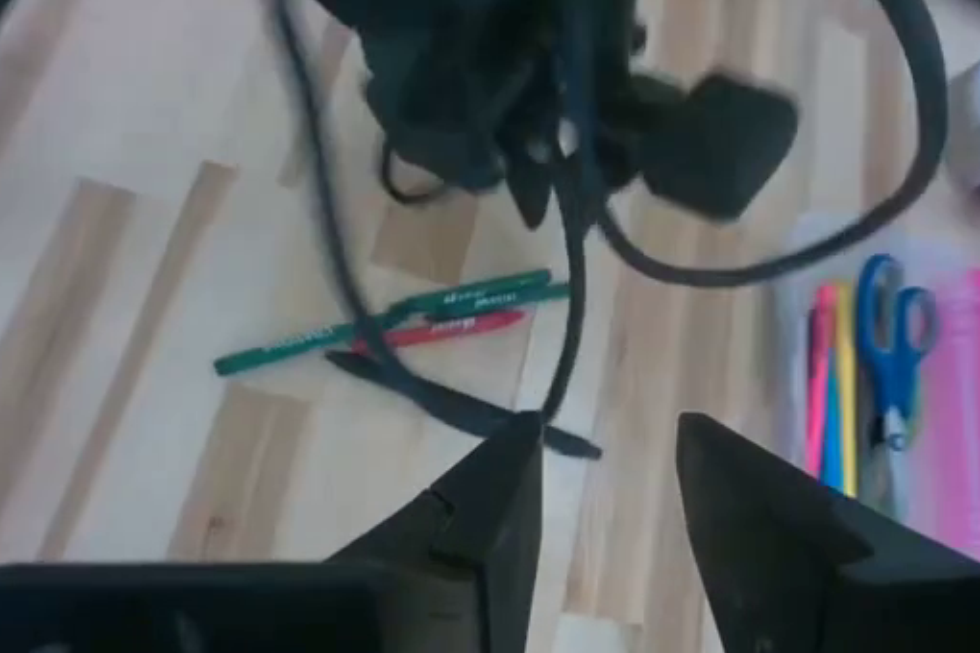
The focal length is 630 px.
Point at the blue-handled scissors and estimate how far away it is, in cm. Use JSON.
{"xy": [894, 308], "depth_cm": 39.2}
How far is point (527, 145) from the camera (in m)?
0.21
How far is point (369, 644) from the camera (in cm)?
3.6
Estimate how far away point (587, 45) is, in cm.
21.3
